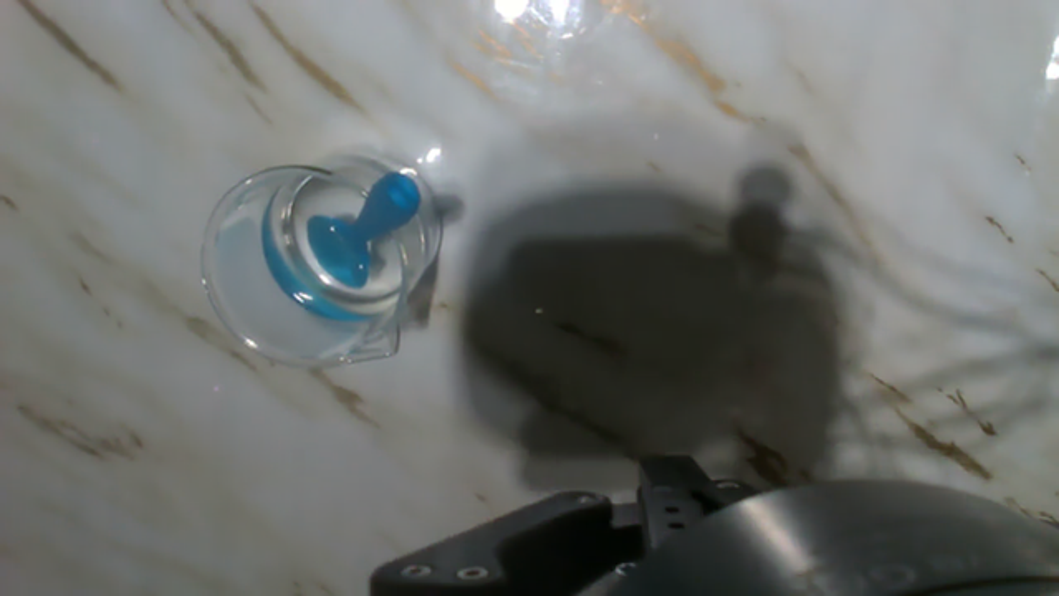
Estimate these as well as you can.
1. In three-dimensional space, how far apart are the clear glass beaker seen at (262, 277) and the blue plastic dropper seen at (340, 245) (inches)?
1.6 inches
